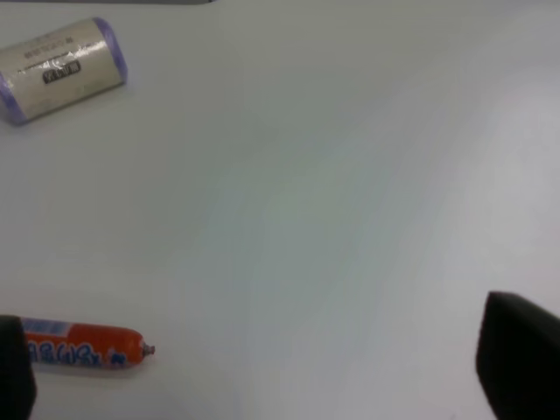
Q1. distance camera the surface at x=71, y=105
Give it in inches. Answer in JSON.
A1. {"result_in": 20.2}

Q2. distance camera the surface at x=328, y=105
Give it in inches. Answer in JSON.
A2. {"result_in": 19.8}

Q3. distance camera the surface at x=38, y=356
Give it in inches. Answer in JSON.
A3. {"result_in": 13.9}

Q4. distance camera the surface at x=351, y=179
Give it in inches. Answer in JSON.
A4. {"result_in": 17.9}

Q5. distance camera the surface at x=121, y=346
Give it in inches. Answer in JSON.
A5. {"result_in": 13.7}

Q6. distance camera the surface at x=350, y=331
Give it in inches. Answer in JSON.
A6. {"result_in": 15.0}

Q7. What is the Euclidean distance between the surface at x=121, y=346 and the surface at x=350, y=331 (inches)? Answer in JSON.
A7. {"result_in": 6.1}

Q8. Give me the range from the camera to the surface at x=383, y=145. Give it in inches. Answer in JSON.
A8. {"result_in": 18.7}

